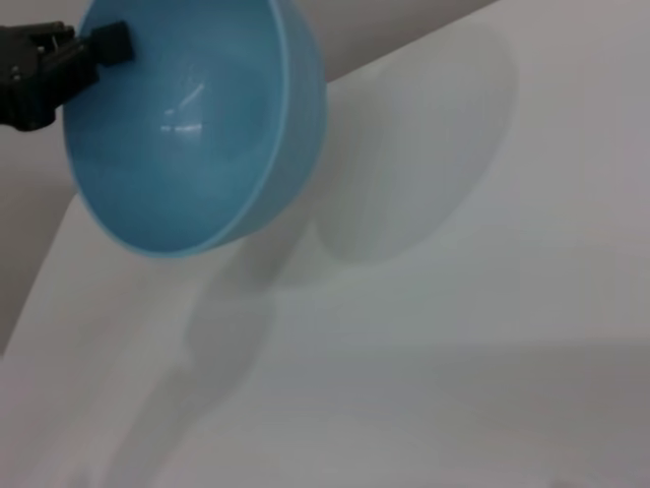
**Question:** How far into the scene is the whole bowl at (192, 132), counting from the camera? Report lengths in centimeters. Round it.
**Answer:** about 37 cm

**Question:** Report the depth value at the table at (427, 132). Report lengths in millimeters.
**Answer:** about 376 mm

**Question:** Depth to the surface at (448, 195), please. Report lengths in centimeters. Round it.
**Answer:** about 34 cm

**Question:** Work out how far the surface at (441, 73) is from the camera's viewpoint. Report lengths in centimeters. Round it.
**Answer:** about 39 cm

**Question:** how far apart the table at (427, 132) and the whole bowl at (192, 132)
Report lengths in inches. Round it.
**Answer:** about 6 in

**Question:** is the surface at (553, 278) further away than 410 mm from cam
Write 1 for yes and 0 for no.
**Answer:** 0

